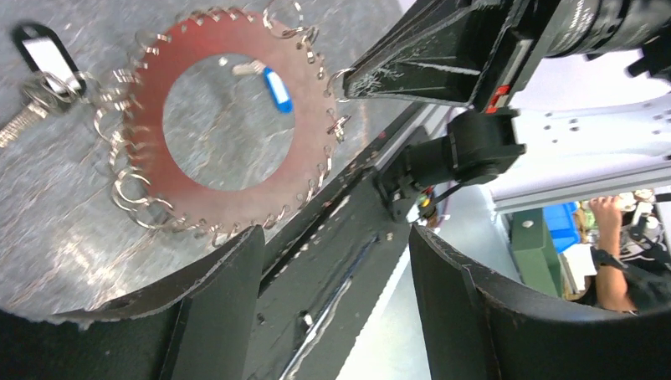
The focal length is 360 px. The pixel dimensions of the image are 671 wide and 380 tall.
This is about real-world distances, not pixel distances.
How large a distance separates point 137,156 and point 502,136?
0.375 metres

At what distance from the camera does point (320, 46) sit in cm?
43.3

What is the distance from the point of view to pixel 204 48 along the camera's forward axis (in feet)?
0.751

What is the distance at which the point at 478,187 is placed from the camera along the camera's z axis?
2.483 ft

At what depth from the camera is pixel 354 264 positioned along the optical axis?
1.274 ft

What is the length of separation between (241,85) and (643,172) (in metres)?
0.725

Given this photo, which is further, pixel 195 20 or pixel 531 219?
pixel 531 219

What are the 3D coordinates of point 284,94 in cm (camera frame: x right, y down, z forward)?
(-5.0, -9.6, 36.1)

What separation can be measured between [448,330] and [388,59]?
0.157 meters

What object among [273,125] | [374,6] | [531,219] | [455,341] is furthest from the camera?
[531,219]

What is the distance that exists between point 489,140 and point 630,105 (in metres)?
0.172

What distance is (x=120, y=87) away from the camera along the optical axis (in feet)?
0.799

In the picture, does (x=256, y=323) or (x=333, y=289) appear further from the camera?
(x=333, y=289)

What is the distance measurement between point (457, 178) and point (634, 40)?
25.0cm

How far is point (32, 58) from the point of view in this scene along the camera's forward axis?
0.209 meters

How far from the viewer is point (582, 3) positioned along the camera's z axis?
19.3 centimetres

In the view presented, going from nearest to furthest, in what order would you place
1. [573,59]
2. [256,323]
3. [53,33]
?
1. [53,33]
2. [256,323]
3. [573,59]

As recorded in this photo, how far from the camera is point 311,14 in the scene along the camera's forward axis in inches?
17.13

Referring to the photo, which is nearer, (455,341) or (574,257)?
(455,341)

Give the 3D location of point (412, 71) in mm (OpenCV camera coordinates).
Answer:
(46, -72, 218)

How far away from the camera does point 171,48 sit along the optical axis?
8.93 inches

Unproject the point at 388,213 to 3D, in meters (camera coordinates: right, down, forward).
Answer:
(0.068, 0.030, 0.462)

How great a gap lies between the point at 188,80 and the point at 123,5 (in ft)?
0.211
